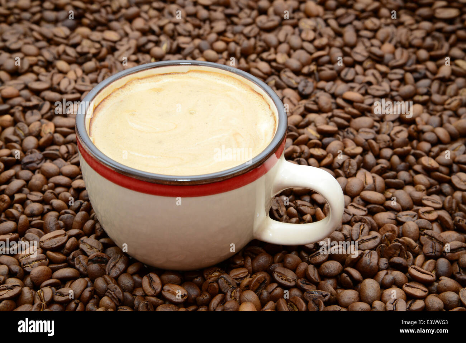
The vector from the crema foam @ (x=183, y=122) to the dark blue rim @ (x=180, y=179) has a length of 51 mm.
A string stretched from the cup handle @ (x=307, y=229) to the white ceramic mug @ (x=199, y=198) would measure 62 mm.
Seen from the camera, the cup handle lies at a depth of 310 mm.
From the lens, the white ceramic mug is about 271 mm away.
